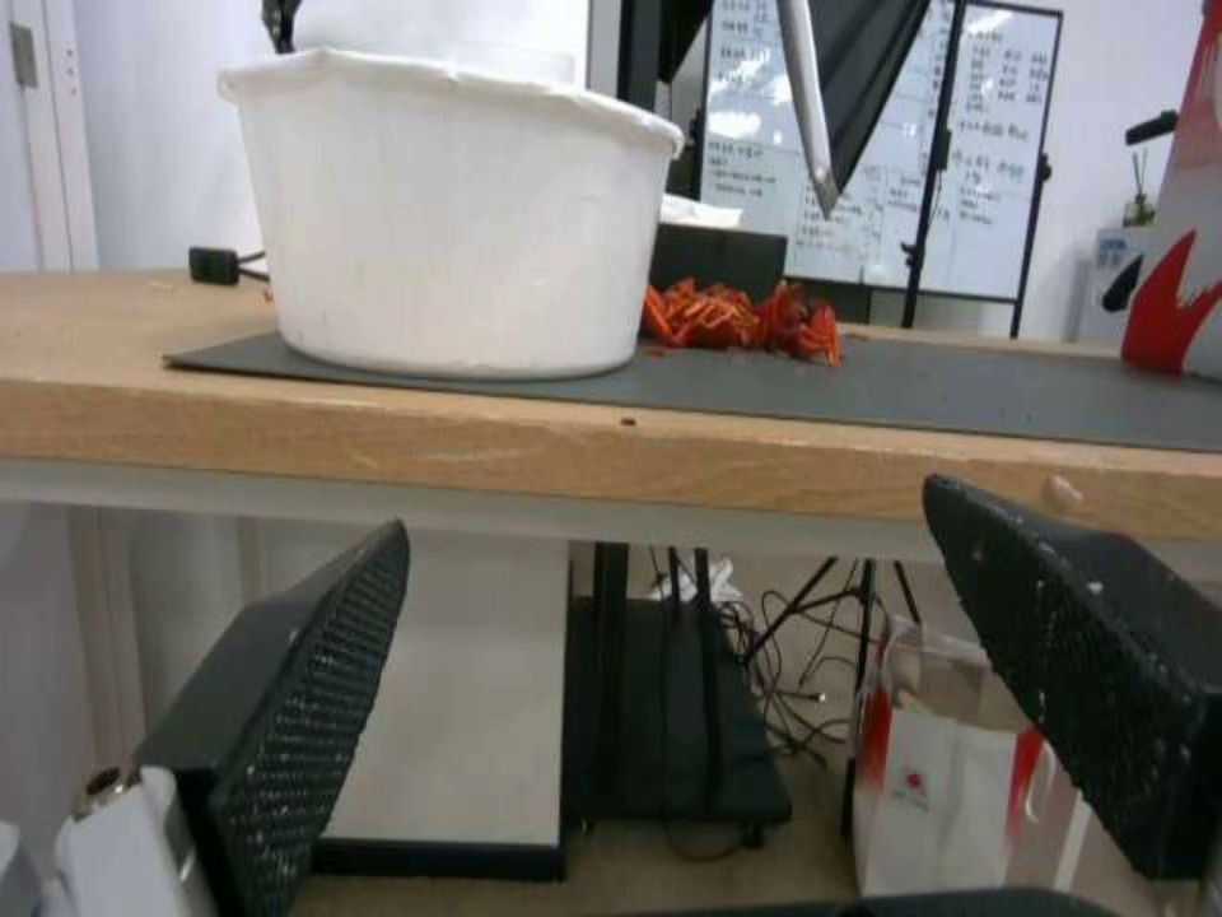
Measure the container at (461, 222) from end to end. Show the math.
Real span ≈ 18.1 cm
Endpoints: (255, 197), (652, 246)
Span in pixels = √((652 − 255)² + (246 − 197)²) = 400 px
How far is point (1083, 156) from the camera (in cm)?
265.0
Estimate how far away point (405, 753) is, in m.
1.012
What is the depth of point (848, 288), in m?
2.680
